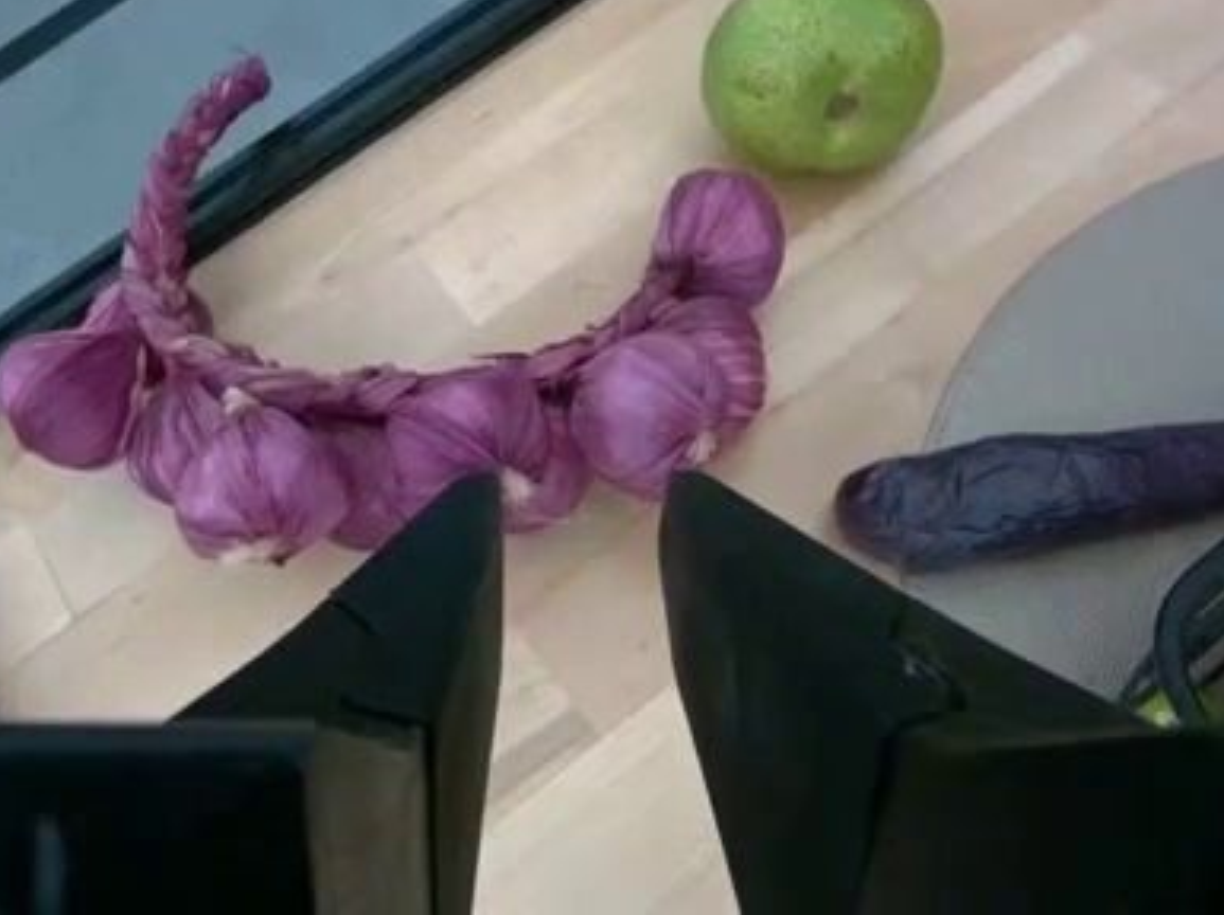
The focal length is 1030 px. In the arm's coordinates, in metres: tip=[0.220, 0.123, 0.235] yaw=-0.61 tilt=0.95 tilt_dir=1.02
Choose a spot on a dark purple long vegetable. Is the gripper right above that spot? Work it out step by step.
Dark purple long vegetable: pixel (1104, 478)
Spot straight below the gripper: (572, 865)
Offset right in the picture ~ 0.161 m
Offset up in the picture ~ 0.093 m
Picture right, in the arm's axes = (cos(yaw), sin(yaw)) = (cos(-0.61), sin(-0.61)) = (0.820, -0.573)
Picture up, in the arm's axes = (-sin(yaw), cos(yaw)) = (0.573, 0.820)
Move = offset right * picture right + offset up * picture up = 0.161 * (0.820, -0.573) + 0.093 * (0.573, 0.820) = (0.185, -0.016) m
Goal = tip + move = (0.220, 0.123) + (0.185, -0.016) = (0.405, 0.107) m
Distance to move = sqrt(0.185**2 + (-0.016)**2) = 0.186 m
Lined up (within 0.02 m)? 0.186 >= 0.02, so no
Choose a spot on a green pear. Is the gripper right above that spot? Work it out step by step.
Green pear: pixel (821, 65)
Spot straight below the gripper: (572, 865)
Offset right in the picture ~ 0.095 m
Offset up in the picture ~ 0.227 m
Picture right, in the arm's axes = (cos(yaw), sin(yaw)) = (cos(-0.61), sin(-0.61)) = (0.820, -0.573)
Picture up, in the arm's axes = (-sin(yaw), cos(yaw)) = (0.573, 0.820)
Move = offset right * picture right + offset up * picture up = 0.095 * (0.820, -0.573) + 0.227 * (0.573, 0.820) = (0.208, 0.132) m
Goal = tip + move = (0.220, 0.123) + (0.208, 0.132) = (0.428, 0.255) m
Distance to move = sqrt(0.208**2 + 0.132**2) = 0.246 m
Lined up (within 0.02 m)? 0.246 >= 0.02, so no
